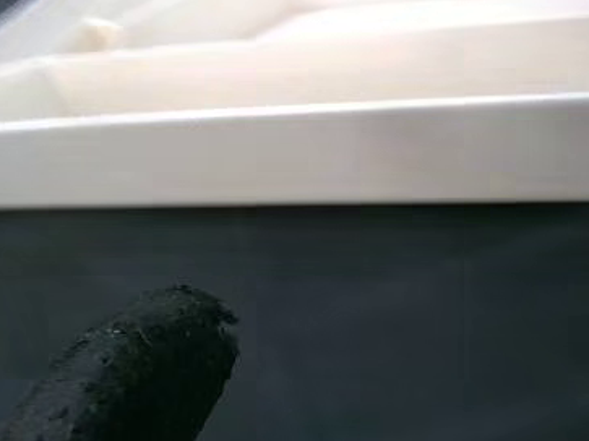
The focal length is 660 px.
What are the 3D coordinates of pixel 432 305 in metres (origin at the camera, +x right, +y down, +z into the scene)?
(0.037, 0.023, 0.174)

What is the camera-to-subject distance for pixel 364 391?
0.17 m

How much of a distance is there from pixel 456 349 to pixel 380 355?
2.0cm

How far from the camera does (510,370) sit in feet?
0.52

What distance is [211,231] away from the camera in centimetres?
21.3

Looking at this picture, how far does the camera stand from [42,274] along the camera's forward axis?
0.725 ft

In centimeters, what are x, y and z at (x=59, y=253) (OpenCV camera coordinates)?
(-7.6, 1.1, 22.6)

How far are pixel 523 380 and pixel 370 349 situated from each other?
3.9 cm

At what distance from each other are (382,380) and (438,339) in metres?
0.02

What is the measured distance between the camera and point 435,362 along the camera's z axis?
0.541ft

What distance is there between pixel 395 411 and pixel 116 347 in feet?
0.33

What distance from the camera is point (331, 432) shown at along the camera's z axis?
0.525 feet

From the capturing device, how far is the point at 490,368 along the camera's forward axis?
0.16 m

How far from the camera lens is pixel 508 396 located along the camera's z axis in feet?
0.51

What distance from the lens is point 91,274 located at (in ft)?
0.70

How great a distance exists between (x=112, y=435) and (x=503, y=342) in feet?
0.39

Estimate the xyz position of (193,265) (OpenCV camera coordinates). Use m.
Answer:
(-0.029, 0.014, 0.204)
